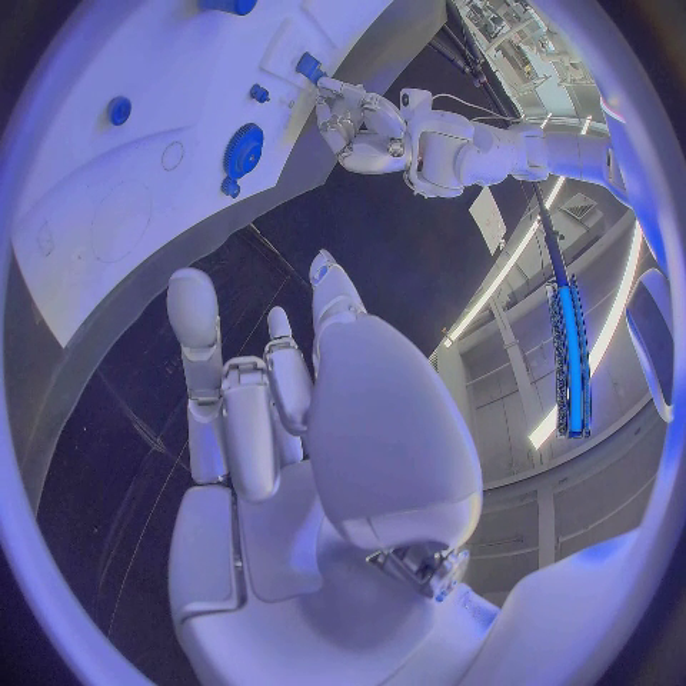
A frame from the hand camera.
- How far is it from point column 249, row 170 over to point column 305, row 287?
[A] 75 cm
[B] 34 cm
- [A] 75 cm
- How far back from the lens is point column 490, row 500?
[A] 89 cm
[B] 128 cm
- [B] 128 cm
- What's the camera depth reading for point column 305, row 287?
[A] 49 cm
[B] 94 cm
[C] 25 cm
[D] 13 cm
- [B] 94 cm
